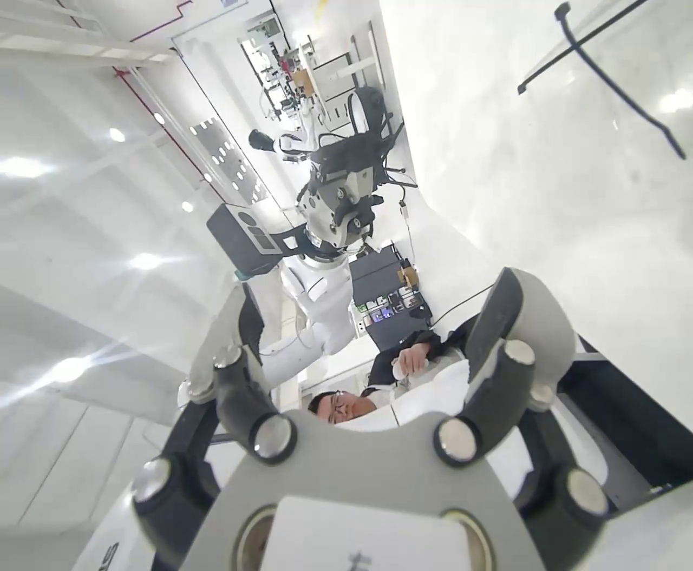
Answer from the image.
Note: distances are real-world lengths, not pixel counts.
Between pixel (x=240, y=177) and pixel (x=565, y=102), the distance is 6.76 metres.
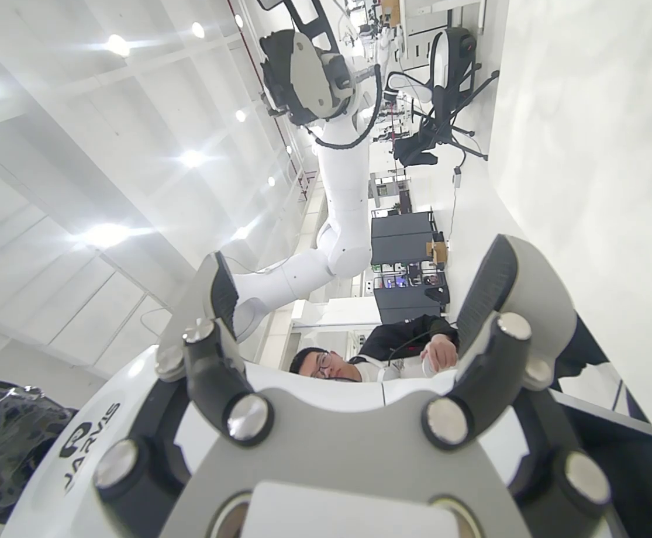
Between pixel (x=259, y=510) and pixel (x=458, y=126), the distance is 3.46 metres.
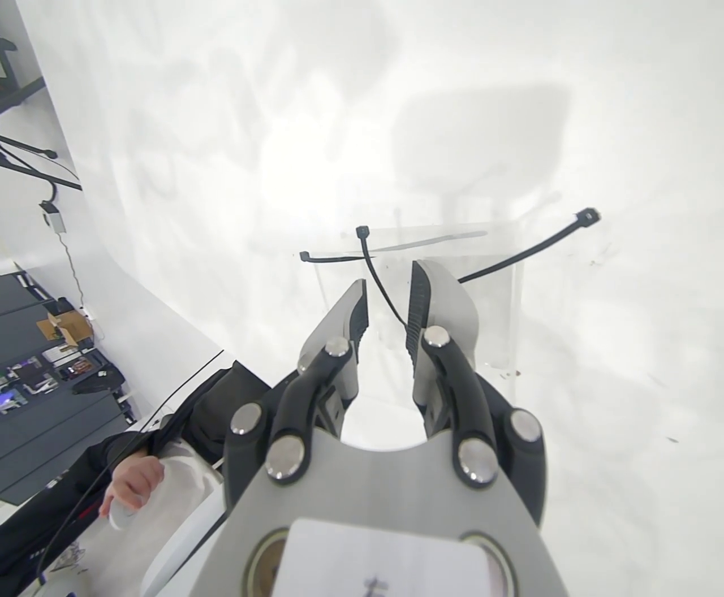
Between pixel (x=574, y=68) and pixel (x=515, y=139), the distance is 0.03 metres.
